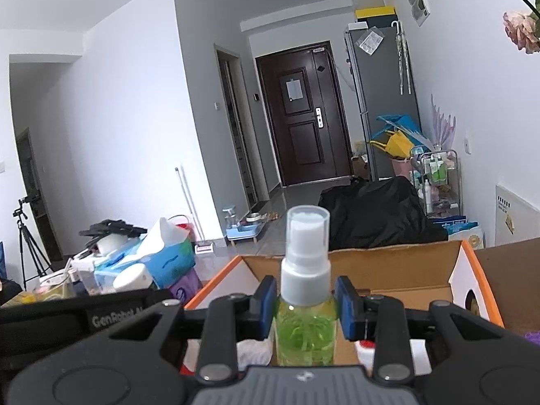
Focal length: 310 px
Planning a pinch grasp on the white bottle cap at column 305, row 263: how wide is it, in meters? 0.016 m
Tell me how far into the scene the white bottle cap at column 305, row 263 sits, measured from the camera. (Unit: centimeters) 11.4 cm
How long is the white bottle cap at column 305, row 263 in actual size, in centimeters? 4.0 cm
